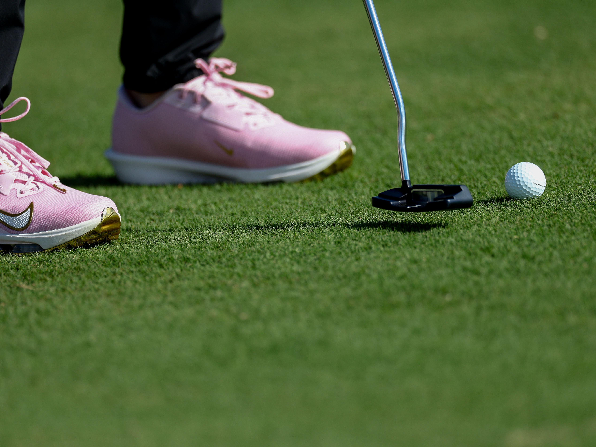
What is the longest dimension of the pink nike sneaker at (218,135)?
(A) 29.0 cm
(B) 53.3 cm
A

What is the longest dimension of the shoe outsole at (223,173)?
(A) 16.9 cm
(B) 48.9 cm
(C) 83.2 cm
(D) 28.8 cm
D

What is the longest dimension of the putter head at (424,197)?
(A) 9.1 cm
(B) 19.1 cm
A

please estimate depth for the pink nike sneaker at (218,135)
(A) 116.5 cm
(B) 249.1 cm
(C) 170.3 cm
(D) 364.3 cm
A

